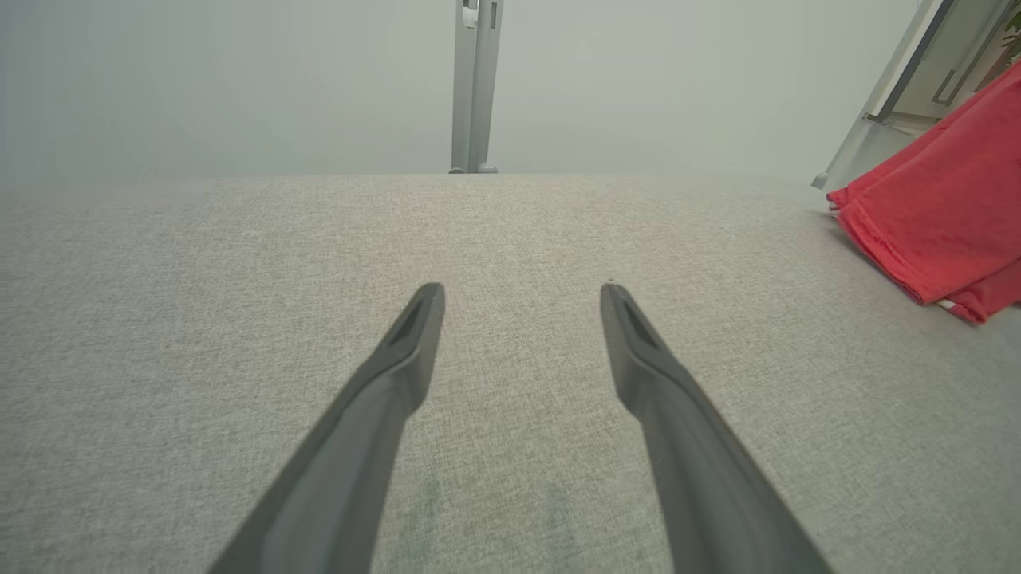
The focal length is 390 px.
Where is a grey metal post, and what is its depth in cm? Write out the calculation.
Position in the image: (481, 83)
Opposite edges: (453, 85), (494, 87)
Size in the image = sqrt((494 - 453)**2 + (87 - 85)**2) = 41 px
Physical size ~ 7.1 cm
Depth = focal length * physical size / size in the image = 390 * 7.1 / 41 = 67.5 cm
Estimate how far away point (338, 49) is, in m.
0.547
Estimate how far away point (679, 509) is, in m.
0.060
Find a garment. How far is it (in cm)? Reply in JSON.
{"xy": [942, 206], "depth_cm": 31.2}
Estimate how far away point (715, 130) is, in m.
0.859
